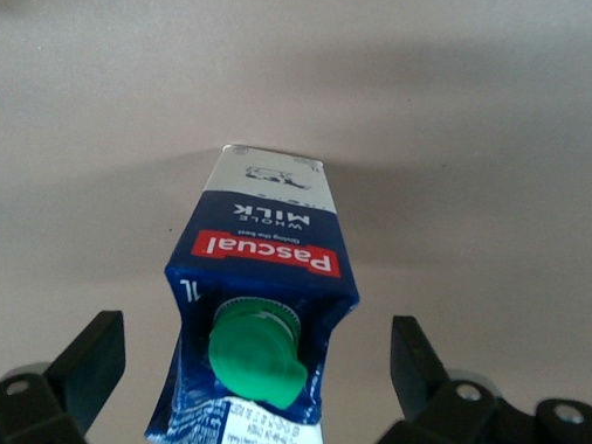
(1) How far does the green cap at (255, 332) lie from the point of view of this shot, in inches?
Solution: ~5.8 in.
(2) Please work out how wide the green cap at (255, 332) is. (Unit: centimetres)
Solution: ~3.0 cm.
